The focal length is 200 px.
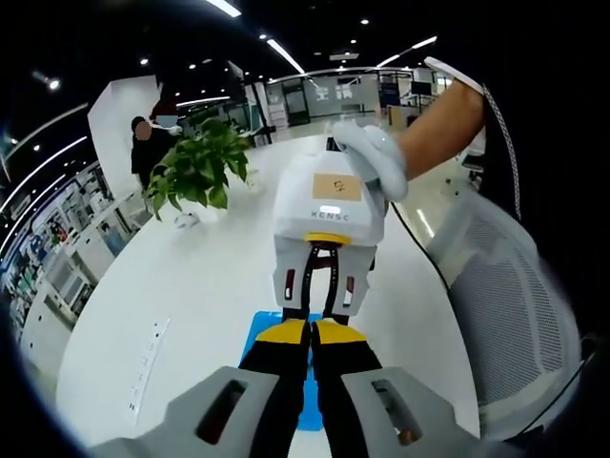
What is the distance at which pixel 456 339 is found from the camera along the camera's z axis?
0.219 metres

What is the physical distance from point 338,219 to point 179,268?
0.551 metres

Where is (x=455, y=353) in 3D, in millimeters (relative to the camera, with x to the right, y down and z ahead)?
(222, 187, 201)

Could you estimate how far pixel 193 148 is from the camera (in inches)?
19.88

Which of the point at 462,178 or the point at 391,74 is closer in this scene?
the point at 462,178

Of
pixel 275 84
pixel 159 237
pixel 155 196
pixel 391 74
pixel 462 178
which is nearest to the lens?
pixel 155 196

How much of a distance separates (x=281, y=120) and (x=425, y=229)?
5756 millimetres

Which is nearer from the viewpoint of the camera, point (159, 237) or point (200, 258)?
point (200, 258)

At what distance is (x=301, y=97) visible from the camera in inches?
205.78

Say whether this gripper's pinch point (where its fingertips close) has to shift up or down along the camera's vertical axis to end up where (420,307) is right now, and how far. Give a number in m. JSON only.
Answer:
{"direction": "down", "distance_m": 0.073}

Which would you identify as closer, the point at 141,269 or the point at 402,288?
the point at 402,288

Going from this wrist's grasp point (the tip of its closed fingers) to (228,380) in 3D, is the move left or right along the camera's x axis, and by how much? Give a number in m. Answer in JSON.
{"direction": "left", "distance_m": 0.029}

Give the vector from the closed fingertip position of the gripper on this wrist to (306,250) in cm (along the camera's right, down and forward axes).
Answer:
(-0.6, -4.2, 4.8)

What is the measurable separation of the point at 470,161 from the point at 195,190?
90.17 inches

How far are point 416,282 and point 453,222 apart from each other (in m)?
0.141

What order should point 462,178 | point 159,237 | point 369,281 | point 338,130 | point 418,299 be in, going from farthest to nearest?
point 462,178, point 159,237, point 369,281, point 418,299, point 338,130

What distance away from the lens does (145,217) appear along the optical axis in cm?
174.0

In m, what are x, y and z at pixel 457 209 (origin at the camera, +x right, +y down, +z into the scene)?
(0.287, -0.040, 0.313)

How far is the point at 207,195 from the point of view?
1.775ft

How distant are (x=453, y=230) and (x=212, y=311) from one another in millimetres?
515

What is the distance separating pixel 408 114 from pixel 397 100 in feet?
4.664

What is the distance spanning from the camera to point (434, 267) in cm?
34.2

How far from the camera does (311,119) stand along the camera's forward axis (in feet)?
18.393

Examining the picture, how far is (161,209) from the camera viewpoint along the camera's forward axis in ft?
3.084

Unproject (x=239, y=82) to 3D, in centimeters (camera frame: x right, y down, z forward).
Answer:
(-59.0, -125.9, 130.5)

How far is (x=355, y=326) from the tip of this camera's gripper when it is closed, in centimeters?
21.2

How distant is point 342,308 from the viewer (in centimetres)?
15.7
